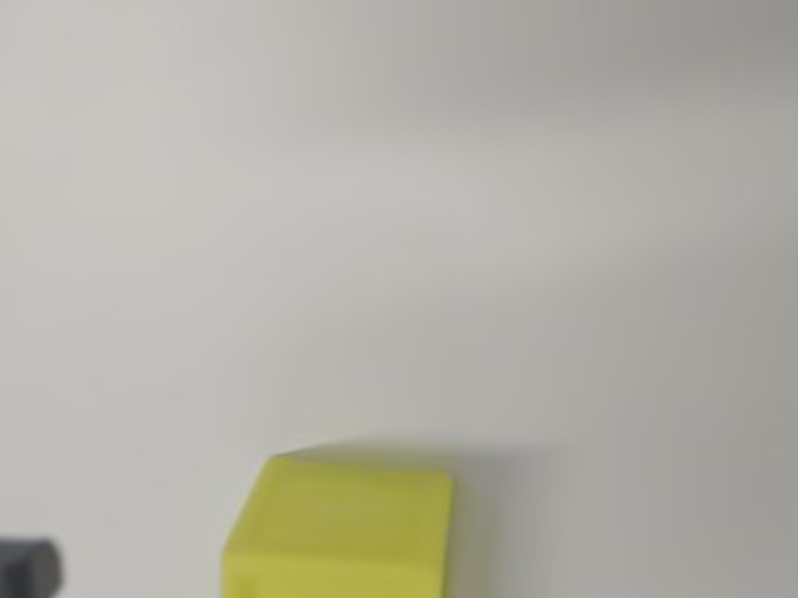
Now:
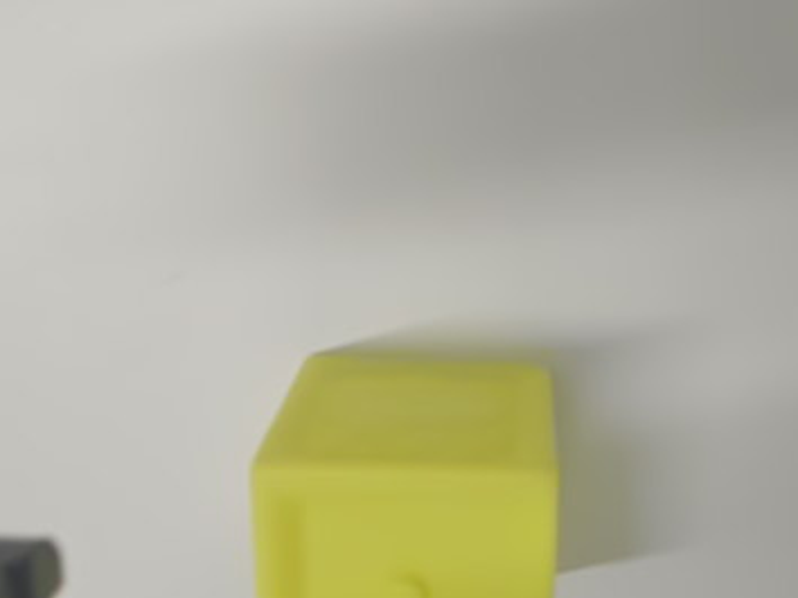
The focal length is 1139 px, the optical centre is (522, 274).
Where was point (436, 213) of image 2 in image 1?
[371, 356]
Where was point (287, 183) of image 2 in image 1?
[259, 329]
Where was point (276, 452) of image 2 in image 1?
[240, 542]
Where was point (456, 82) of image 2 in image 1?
[390, 262]
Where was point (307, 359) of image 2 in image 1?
[268, 460]
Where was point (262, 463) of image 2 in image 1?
[229, 552]
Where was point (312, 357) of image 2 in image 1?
[271, 459]
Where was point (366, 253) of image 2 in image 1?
[317, 383]
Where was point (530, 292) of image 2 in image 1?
[440, 417]
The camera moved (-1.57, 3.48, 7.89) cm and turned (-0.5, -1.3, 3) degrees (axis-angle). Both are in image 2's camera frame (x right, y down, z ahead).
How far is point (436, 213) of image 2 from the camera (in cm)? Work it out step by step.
In image 1: (371, 356)
Lens distortion: small
Without the rotation = (371, 356) rotated by (0.5, 1.3, -3) degrees = (402, 353)
Disparity in y = 353 - 213 = 140 px
Pixels from centre = 353 - 274 = 79 px
Depth = (focal length * move down - pixels from centre * move ahead) / disparity = (1139 * 3.48 - 79 * 7.89) / 140 = (3963.72 - 623.31) / 140 = 3340.41 / 140 = 23.9 cm
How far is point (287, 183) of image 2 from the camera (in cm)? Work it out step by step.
In image 1: (259, 329)
Lens distortion: small
Without the rotation = (259, 329) rotated by (0.5, 1.3, -3) degrees = (289, 332)
Disparity in y = 332 - 183 = 149 px
Pixels from centre = 332 - 274 = 58 px
Depth = (focal length * move down - pixels from centre * move ahead) / disparity = (1139 * 3.48 - 58 * 7.89) / 149 = (3963.72 - 457.62) / 149 = 3506.1 / 149 = 23.5 cm
